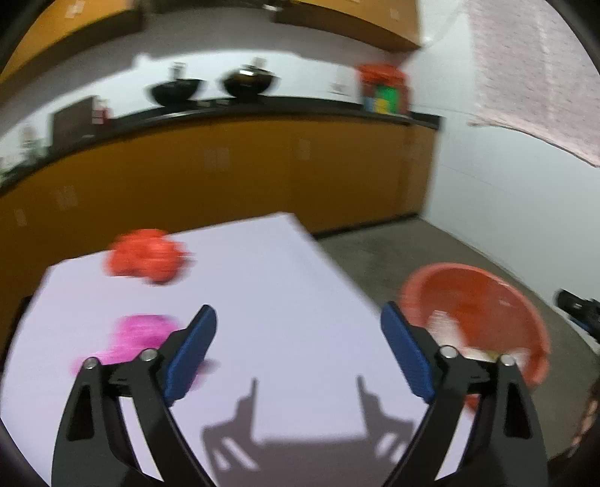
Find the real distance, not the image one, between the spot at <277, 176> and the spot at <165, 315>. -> 90.8 cm
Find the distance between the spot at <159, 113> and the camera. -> 104.0 cm
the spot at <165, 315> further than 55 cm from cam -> No
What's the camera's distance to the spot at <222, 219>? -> 103.9 cm
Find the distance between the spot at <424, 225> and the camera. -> 158.0 cm
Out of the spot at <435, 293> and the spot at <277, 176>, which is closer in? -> The spot at <435, 293>
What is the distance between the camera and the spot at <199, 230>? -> 42.3 cm
